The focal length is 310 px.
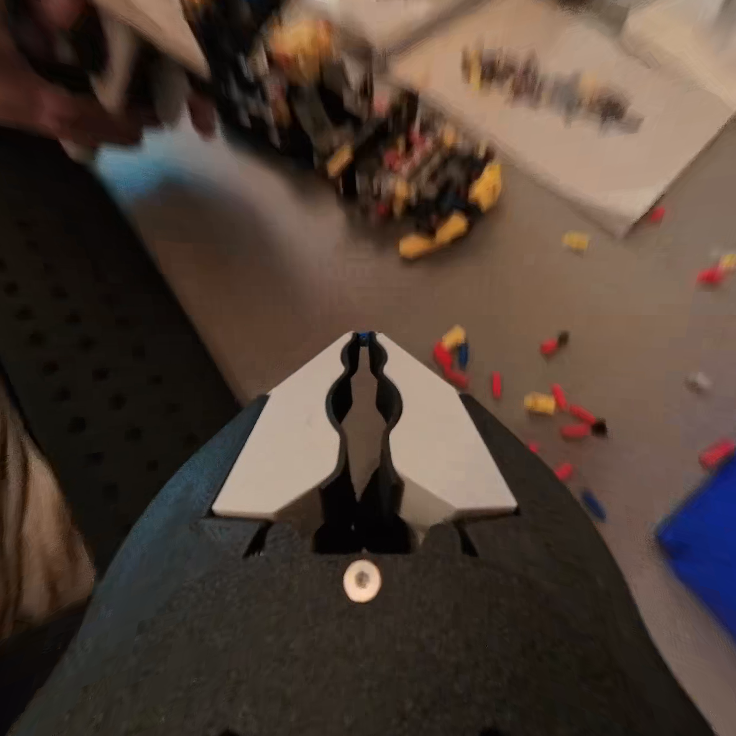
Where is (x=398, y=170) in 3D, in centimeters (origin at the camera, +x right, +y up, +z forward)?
(2.2, 14.0, 21.8)

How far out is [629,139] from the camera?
262mm

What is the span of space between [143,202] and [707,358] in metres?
0.42

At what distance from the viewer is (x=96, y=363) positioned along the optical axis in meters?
0.18

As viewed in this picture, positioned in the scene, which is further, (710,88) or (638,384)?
(710,88)

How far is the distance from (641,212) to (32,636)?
48.0 centimetres

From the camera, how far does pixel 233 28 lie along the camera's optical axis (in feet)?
0.42

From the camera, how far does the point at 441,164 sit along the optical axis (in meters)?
0.24

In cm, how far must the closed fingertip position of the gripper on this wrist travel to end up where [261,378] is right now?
8.6

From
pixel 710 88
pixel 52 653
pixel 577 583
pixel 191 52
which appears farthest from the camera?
pixel 710 88

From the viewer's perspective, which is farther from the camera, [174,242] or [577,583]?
[174,242]

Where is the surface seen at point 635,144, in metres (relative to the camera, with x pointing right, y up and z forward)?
(0.226, 0.189, 0.260)

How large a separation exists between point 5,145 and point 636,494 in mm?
486

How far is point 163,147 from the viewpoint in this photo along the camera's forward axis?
25.5 centimetres

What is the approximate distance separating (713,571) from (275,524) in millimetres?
186

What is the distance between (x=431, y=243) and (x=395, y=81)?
182 mm

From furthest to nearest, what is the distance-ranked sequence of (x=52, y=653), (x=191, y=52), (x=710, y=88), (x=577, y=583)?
(x=710, y=88)
(x=52, y=653)
(x=191, y=52)
(x=577, y=583)

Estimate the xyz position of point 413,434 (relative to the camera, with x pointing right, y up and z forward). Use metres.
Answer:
(0.012, -0.018, 0.082)

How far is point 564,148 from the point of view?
258mm

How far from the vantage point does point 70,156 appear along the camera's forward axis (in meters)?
0.23

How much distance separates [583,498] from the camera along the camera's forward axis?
181 millimetres

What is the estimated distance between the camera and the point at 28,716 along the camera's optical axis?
0.132ft

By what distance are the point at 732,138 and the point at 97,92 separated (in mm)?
471

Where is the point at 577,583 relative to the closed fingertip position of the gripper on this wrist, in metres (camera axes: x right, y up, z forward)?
(0.036, -0.052, -0.100)

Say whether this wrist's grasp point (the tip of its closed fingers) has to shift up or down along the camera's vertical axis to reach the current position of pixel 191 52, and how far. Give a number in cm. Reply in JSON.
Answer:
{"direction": "up", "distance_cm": 12.0}

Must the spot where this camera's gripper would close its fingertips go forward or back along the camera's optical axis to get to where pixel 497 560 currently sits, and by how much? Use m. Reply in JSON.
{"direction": "back", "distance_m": 0.097}

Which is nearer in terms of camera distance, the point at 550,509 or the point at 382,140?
the point at 550,509
